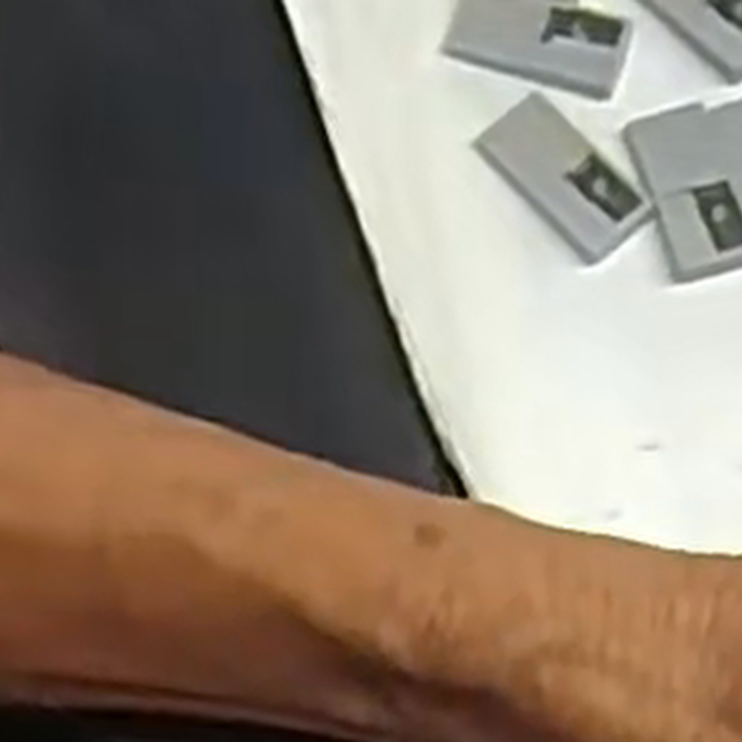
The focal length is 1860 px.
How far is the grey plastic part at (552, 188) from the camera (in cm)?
29.3
